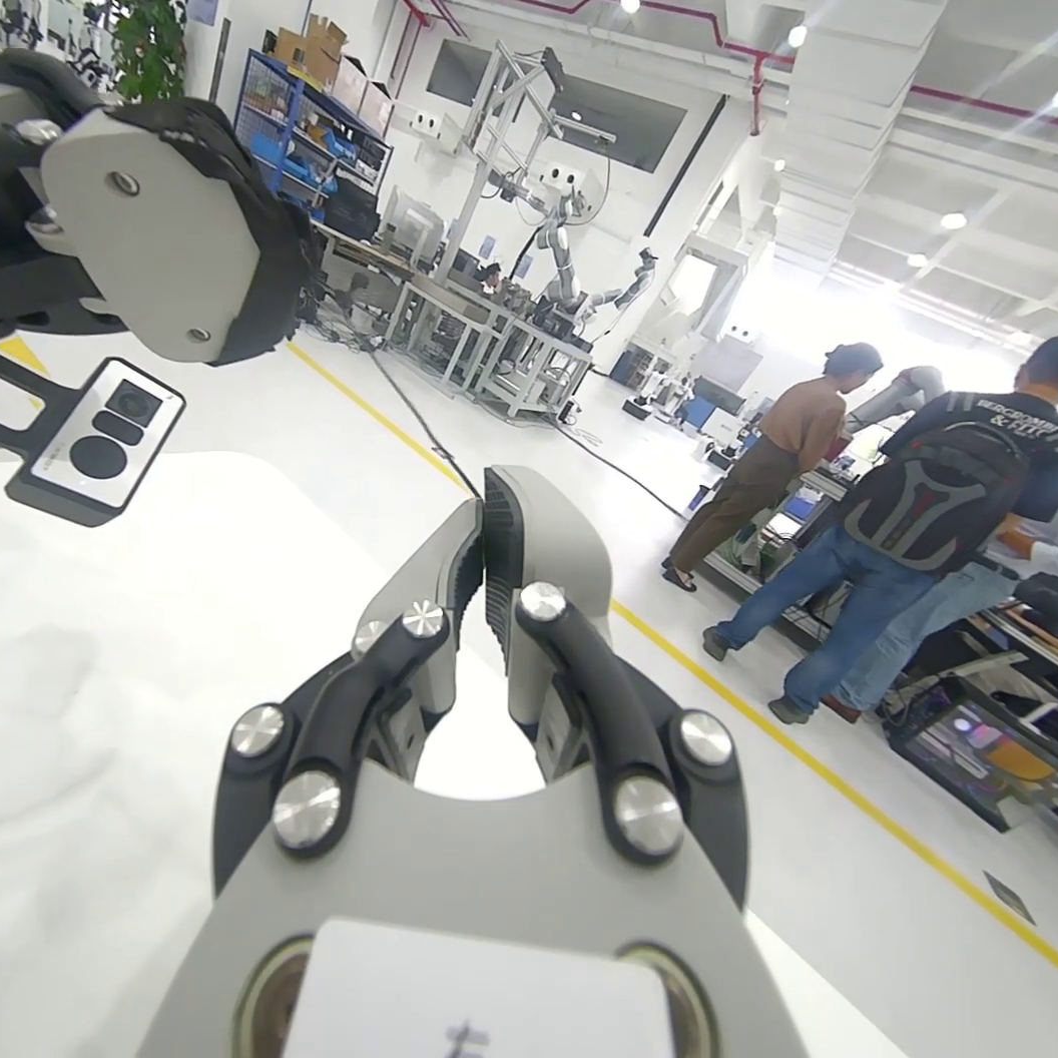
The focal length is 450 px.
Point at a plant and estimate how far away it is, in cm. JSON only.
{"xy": [146, 31], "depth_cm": 362.7}
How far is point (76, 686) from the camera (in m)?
0.28
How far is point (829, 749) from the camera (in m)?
1.88
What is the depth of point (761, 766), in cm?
158.8
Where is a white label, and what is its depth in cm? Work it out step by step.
Position in the image: (383, 990)
Edges: (302, 988), (662, 988)
Apparent span = 662 - 302 = 360 px
Real span ≈ 3.4 cm
Depth = focal length * real span / apparent span = 450 * 3.4 / 360 = 4.2 cm
